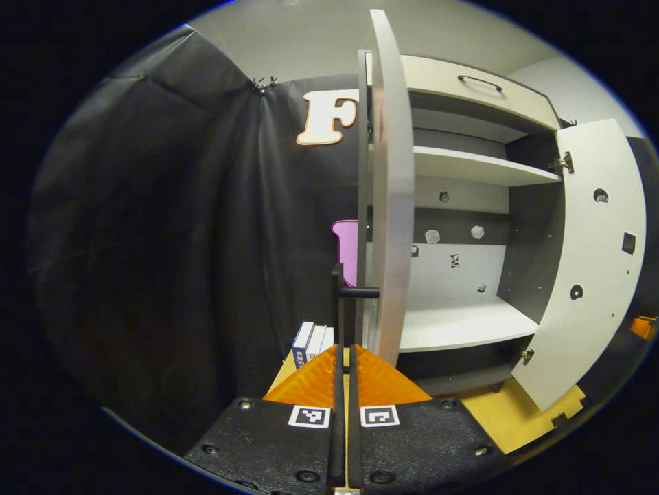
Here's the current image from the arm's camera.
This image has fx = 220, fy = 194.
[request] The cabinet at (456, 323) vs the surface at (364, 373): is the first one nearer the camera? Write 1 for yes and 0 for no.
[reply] 0
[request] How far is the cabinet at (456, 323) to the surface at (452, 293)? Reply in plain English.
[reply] It's about 15.9 cm.
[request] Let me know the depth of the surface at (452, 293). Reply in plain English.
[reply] Roughly 61.7 cm.
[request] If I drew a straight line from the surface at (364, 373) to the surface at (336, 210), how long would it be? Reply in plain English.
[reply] 71.1 cm or so.
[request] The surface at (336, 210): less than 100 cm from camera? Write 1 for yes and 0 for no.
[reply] 1
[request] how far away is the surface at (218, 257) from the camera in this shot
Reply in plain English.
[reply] It's about 61.6 cm away.
